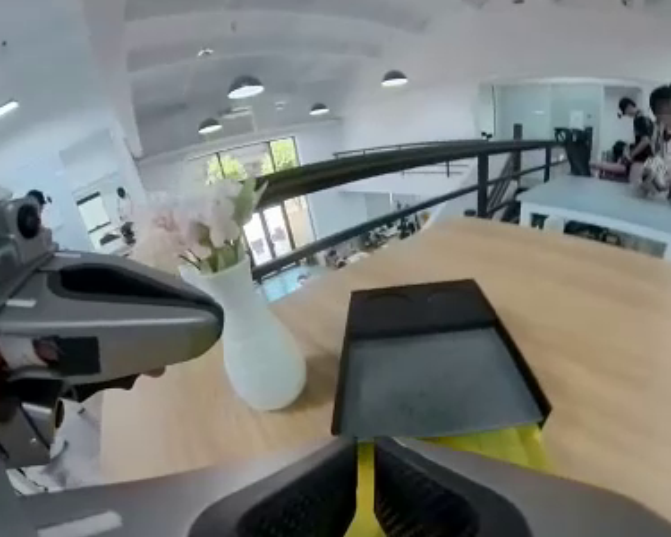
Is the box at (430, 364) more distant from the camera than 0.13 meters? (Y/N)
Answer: Y
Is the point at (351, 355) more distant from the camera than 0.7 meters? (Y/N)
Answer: N
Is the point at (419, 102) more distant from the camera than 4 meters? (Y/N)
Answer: Y
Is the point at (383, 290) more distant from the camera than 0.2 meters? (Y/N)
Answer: Y
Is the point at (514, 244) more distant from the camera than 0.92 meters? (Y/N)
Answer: N
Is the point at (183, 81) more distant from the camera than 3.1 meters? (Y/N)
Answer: Y
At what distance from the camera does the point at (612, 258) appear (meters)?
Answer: 0.502 meters
